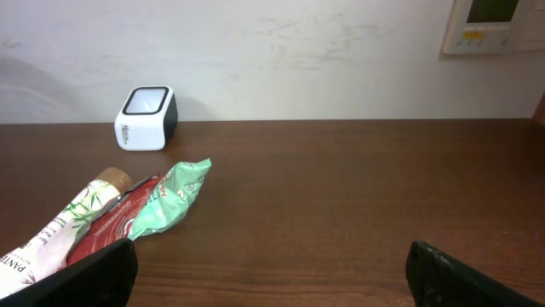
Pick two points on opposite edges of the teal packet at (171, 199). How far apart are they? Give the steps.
Real size ~ 4.8 cm
Edges: (153, 188), (186, 209)
Size in pixels = sqrt((186 - 153)**2 + (209 - 188)**2) = 39 px
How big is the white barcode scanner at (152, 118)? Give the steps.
Real size ~ 11.4 cm
Edges: (117, 118), (177, 118)
Size in pixels = 177 - 117 = 60 px
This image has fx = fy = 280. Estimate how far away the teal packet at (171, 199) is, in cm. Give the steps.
Depth = focal length * real size / size in pixels = 280 * 4.8 / 39 = 34.5 cm
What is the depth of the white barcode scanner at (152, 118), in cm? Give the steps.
Depth = focal length * real size / size in pixels = 280 * 11.4 / 60 = 53.2 cm
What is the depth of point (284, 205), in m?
0.376
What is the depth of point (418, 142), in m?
0.526
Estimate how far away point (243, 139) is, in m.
0.555
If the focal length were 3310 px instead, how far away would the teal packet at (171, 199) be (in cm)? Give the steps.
Depth = focal length * real size / size in pixels = 3310 * 4.8 / 39 = 407.4 cm
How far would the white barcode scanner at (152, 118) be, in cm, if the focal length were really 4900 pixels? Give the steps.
Depth = focal length * real size / size in pixels = 4900 * 11.4 / 60 = 931.0 cm
